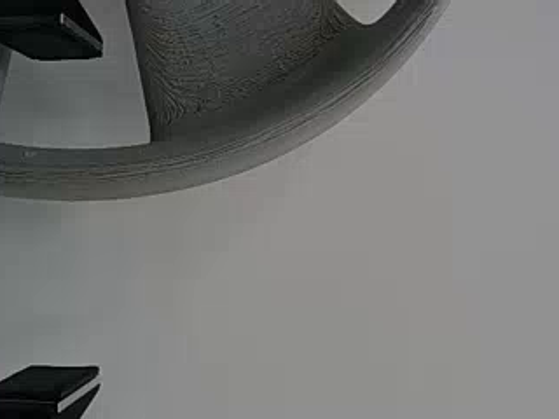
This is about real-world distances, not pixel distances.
<question>How distant is the spot at pixel x=124, y=123 from the spot at pixel x=93, y=330?</question>
<answer>0.122 m.</answer>
<question>Locate a wheel with one point.</question>
<answer>x=184, y=164</answer>
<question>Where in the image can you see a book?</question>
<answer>I don't see any book in this image.</answer>
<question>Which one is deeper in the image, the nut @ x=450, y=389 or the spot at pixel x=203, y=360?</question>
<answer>I can't find the nut in this picture.</answer>
<question>What distance is the spot at pixel x=509, y=68 from the camera at?</question>
<answer>0.225 m.</answer>
